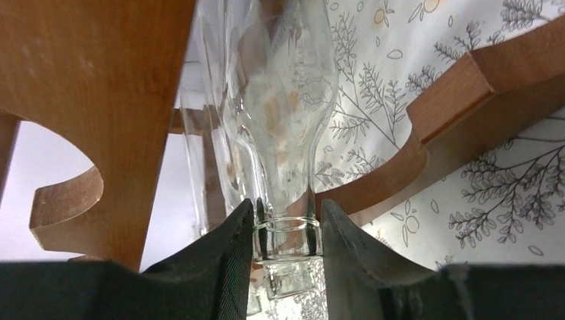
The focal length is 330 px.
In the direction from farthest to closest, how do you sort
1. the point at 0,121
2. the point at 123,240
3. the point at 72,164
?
the point at 72,164 → the point at 0,121 → the point at 123,240

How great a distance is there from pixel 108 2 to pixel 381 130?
15.3 cm

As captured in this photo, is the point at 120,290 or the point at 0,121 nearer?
the point at 120,290

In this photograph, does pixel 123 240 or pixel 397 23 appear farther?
pixel 397 23

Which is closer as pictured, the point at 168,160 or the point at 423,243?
the point at 423,243

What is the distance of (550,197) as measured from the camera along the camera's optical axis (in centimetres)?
10.3

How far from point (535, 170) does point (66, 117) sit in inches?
5.35

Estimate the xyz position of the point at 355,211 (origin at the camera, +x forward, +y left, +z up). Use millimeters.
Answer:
(153, -34, -24)

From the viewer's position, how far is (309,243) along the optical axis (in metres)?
0.131

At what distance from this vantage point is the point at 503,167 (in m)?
0.117

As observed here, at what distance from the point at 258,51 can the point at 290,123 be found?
1.23 inches

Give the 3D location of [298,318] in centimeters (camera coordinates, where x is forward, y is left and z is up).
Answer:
(25.1, -1.2, -12.2)

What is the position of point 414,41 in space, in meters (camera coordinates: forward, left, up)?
(0.161, -0.065, 0.059)

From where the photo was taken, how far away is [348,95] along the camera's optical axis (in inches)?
8.22

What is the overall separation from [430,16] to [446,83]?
0.078m

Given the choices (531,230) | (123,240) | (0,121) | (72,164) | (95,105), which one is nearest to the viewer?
(95,105)

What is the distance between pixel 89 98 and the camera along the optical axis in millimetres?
62

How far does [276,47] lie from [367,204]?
8.0 cm

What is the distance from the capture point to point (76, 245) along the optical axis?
0.424 feet

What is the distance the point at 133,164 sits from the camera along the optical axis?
8.5 cm

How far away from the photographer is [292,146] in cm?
13.4

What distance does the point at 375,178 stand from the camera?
0.147 m

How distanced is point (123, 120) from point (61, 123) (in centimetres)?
1.2
